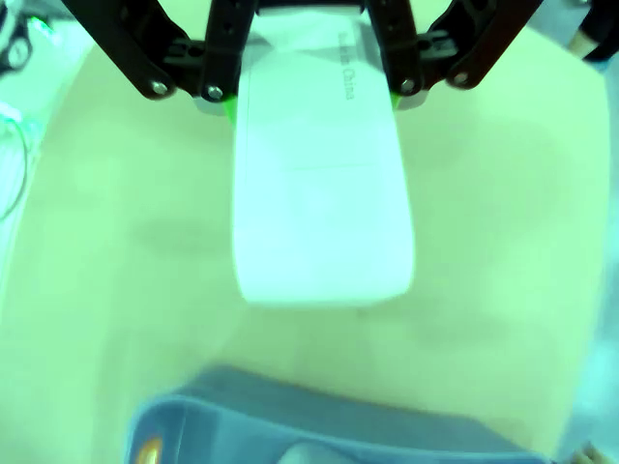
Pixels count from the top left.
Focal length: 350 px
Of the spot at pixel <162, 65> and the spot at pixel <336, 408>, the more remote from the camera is the spot at pixel <336, 408>.
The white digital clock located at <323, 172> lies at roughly 97 mm from the camera.
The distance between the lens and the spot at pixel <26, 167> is 281 mm.
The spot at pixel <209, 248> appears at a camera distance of 273 mm.
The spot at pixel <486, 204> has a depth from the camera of 284 mm.
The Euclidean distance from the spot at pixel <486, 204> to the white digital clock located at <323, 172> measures 241 mm.
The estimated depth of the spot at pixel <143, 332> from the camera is 261 mm.
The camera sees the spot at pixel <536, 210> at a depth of 284 mm.
